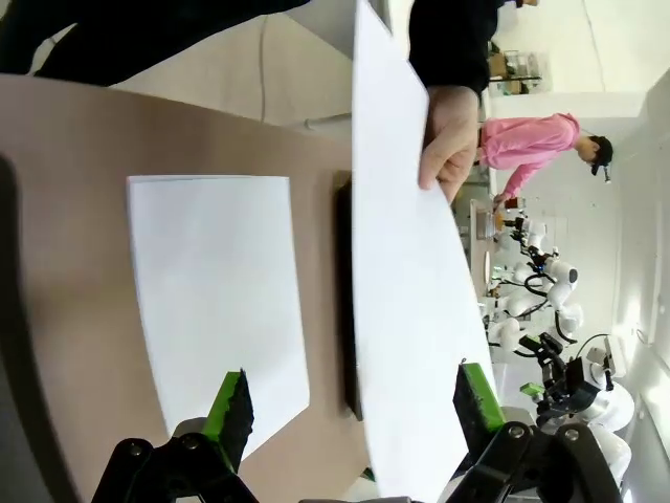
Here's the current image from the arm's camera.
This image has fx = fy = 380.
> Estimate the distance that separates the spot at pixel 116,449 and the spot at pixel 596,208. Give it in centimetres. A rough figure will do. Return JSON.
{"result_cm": 522}
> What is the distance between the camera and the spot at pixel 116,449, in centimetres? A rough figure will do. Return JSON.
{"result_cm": 8}
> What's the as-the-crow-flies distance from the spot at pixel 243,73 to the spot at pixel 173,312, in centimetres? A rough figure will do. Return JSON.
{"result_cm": 161}
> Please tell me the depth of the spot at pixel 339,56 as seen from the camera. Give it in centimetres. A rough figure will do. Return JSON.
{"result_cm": 239}
